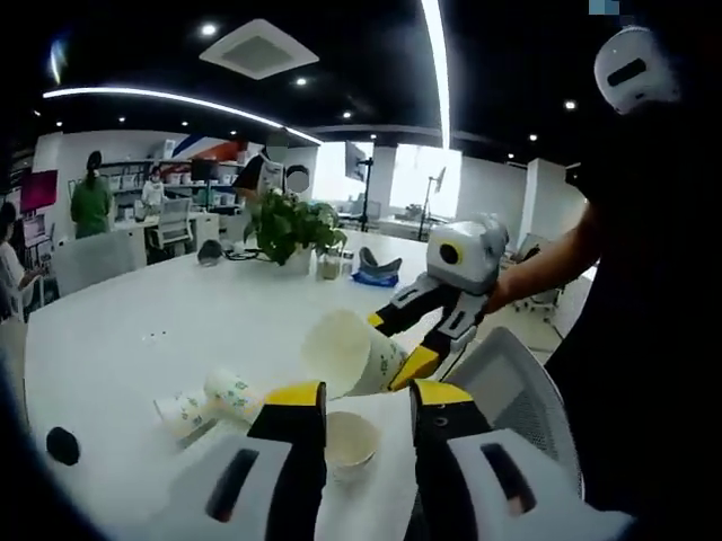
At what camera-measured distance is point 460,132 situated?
4.078 m

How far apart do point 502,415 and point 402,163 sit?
6061mm

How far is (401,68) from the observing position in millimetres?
2418

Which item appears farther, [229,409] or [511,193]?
[511,193]

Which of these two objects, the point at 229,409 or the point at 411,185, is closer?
the point at 229,409

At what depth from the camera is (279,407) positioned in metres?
0.078

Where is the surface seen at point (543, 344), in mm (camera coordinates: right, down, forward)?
(1964, 828, 2022)

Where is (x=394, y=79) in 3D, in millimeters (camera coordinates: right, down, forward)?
(424, -2905, 2766)

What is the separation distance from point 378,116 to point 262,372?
5245 mm

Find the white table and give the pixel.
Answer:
[135, 327]

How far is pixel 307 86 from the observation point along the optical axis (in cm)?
302.7

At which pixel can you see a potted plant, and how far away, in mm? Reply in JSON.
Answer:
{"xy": [291, 231], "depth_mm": 772}

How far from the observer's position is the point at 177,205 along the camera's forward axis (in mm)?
2146

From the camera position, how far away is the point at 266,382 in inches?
14.22

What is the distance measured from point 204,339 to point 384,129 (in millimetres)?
5419

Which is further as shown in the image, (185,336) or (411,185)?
(411,185)

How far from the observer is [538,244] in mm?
2721

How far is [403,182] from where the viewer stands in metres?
5.584

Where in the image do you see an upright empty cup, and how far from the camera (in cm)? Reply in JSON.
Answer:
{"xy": [350, 441], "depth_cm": 19.2}

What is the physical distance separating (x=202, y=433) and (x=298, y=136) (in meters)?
6.721
